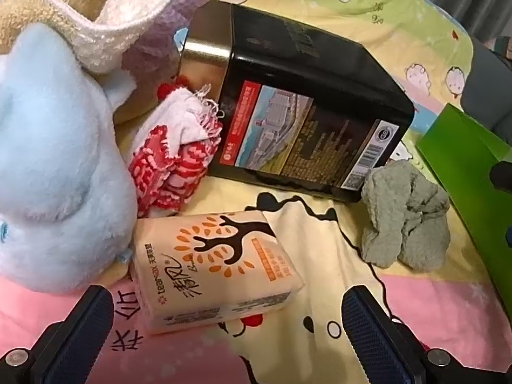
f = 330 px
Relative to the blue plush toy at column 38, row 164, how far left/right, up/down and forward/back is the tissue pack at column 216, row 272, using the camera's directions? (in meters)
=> right: 0.053, down: 0.042, forward: 0.049
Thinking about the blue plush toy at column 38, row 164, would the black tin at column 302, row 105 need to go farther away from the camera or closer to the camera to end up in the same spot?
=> closer
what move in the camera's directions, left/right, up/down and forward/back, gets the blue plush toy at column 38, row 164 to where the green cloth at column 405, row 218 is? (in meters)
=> right: 0.181, down: 0.024, forward: 0.119
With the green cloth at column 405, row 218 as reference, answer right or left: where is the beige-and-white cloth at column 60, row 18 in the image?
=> left
